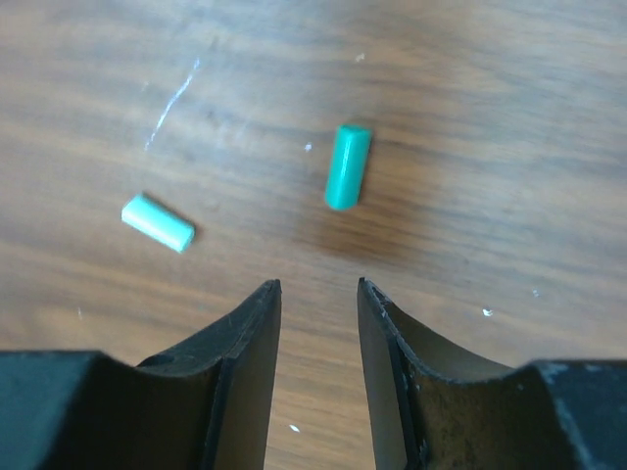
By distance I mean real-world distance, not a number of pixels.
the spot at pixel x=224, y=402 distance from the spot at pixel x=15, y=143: 18.4 centimetres.
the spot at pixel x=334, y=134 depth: 14.7 centimetres.
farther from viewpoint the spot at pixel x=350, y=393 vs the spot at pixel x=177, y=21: The spot at pixel x=350, y=393.
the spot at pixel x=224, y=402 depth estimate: 6.5 centimetres.
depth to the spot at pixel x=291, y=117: 14.7 centimetres.
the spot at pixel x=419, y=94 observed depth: 13.5 centimetres.
